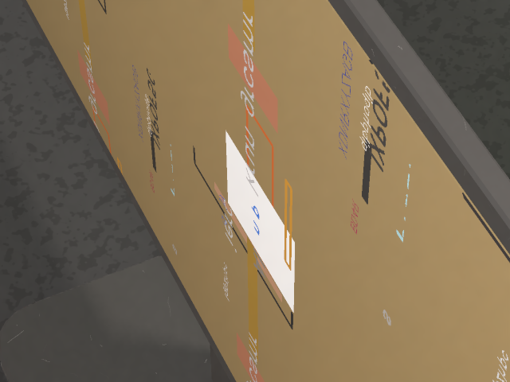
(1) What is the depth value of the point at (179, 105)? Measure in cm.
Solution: 65.3
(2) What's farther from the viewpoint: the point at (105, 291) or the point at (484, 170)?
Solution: point at (105, 291)
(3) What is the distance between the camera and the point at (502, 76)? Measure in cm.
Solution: 96.3
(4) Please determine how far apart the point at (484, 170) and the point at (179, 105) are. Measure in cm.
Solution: 25.9
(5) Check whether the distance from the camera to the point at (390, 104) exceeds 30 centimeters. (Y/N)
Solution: Y
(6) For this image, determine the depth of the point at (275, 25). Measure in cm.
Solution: 50.9
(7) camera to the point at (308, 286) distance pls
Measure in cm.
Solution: 57.3
